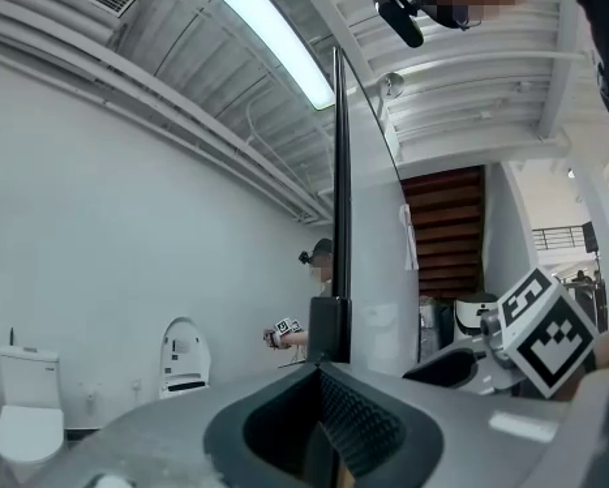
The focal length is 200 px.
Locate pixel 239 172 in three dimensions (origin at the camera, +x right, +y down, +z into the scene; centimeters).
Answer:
(-66.4, -73.3, 192.0)

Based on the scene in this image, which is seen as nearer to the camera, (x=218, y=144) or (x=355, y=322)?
(x=355, y=322)

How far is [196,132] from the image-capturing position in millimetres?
1429

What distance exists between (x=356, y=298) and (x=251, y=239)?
197.7 centimetres

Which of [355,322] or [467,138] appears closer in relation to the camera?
[355,322]

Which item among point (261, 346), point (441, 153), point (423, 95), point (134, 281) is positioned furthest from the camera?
point (261, 346)

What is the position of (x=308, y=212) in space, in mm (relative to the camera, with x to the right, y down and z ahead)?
(53, -439, 2673)

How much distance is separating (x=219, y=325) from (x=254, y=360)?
0.569m

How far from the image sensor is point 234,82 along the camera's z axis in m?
1.378

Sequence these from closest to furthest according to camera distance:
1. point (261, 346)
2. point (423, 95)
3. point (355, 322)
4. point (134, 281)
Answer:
point (355, 322) < point (134, 281) < point (423, 95) < point (261, 346)

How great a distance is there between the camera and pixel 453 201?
193.0 centimetres

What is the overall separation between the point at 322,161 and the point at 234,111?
105.3cm

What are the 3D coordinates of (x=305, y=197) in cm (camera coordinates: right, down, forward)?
(1.5, -57.3, 240.0)

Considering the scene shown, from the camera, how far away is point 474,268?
7.481ft

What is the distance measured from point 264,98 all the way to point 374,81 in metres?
0.943

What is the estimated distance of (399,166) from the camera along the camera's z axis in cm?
179.8

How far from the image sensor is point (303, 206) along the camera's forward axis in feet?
8.443

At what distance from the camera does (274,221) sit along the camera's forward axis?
95.49 inches

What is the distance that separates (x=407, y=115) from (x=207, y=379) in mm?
2877

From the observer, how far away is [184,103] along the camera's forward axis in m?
1.213

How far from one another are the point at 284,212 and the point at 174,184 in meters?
1.409

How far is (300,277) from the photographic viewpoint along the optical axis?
2615mm
